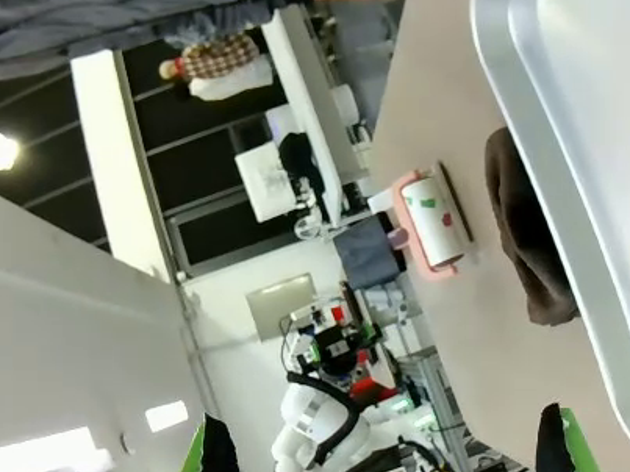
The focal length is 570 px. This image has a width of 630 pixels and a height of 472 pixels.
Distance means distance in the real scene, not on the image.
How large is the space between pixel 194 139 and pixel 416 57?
232.29 inches

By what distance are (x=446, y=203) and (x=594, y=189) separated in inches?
12.40

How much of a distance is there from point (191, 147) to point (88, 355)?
326.7cm

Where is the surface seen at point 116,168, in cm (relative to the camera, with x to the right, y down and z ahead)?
(-213.5, -73.3, 587.9)

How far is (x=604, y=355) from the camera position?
0.361 m

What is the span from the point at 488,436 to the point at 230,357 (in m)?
5.275

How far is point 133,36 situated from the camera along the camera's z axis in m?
0.681

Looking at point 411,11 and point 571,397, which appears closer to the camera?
point 571,397

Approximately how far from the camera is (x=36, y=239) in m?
3.387

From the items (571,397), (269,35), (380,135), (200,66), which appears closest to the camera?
(571,397)

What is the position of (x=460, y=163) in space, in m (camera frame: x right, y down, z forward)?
(0.163, -0.083, 0.626)

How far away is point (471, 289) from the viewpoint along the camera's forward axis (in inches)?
29.66

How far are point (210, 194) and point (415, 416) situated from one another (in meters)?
4.372

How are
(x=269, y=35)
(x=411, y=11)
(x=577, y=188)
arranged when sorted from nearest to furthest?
(x=577, y=188) → (x=411, y=11) → (x=269, y=35)

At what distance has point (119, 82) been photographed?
6.033 m

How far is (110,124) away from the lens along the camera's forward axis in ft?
19.500

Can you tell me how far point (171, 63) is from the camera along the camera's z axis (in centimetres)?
514.8

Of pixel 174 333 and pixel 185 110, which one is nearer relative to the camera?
pixel 174 333

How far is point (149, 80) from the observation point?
633.0cm

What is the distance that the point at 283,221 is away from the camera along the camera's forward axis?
622.8cm

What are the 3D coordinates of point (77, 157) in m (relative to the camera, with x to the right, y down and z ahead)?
(-2.569, -0.856, 5.789)

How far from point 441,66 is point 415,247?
0.233m

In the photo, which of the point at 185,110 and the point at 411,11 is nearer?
the point at 411,11
